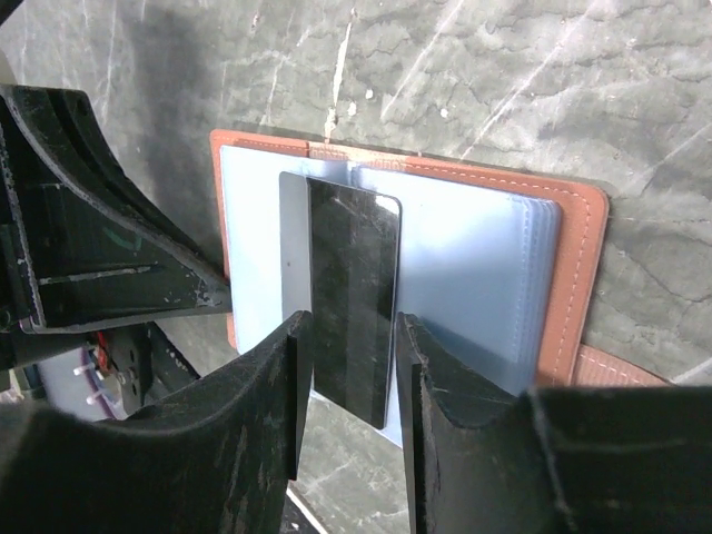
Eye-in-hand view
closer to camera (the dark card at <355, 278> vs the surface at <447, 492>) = surface at <447, 492>
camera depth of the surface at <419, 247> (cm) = 14.0
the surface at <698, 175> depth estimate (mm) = 96
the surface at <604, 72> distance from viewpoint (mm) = 104
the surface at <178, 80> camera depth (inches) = 9.1
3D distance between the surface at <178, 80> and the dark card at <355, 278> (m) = 0.143
